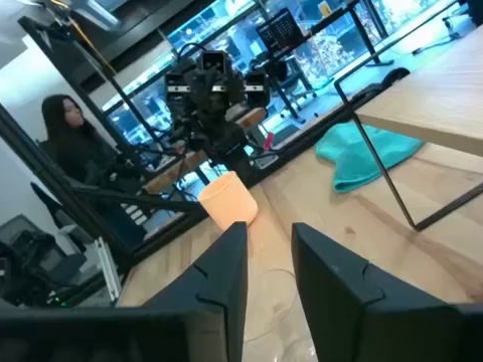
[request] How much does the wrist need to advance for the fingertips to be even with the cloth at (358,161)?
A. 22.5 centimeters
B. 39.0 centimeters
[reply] B
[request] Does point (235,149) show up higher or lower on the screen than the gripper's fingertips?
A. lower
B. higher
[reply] B
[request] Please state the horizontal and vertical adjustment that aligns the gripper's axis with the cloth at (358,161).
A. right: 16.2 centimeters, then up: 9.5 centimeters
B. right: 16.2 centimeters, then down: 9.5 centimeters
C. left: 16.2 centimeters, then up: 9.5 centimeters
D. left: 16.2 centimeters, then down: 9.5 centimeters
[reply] B
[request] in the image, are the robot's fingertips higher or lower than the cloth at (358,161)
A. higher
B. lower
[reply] B
